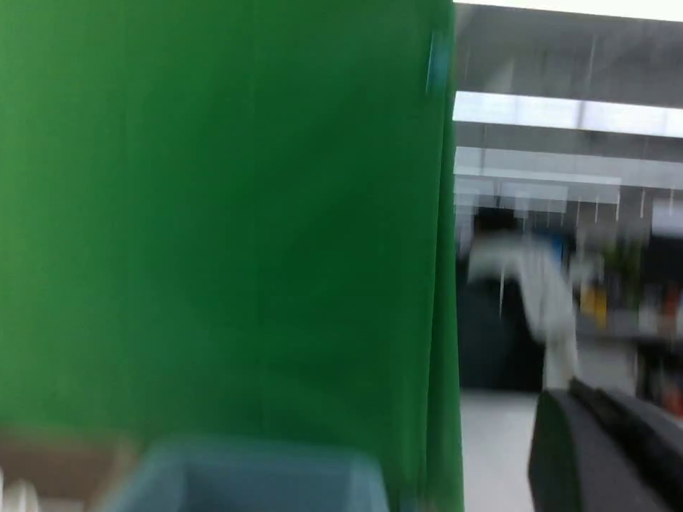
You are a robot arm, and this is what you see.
Camera distance of the blue box at (248, 476)?
[A] 64.9 centimeters [B] 561.1 centimeters [C] 273.4 centimeters [D] 133.3 centimeters
Answer:
[A]
What's the camera's distance to the surface at (109, 223)?
[A] 443.1 centimeters [B] 67.1 centimeters [C] 125.9 centimeters [D] 236.2 centimeters
Answer:
[B]
Estimate the camera's range to the surface at (379, 469).
[A] 46.6 centimeters [B] 69.0 centimeters [C] 151.4 centimeters [D] 102.2 centimeters
Answer:
[B]
Tell me the distance from the camera to the surface at (350, 72).
[A] 35.2 centimeters [B] 64.8 centimeters
Answer:
[B]
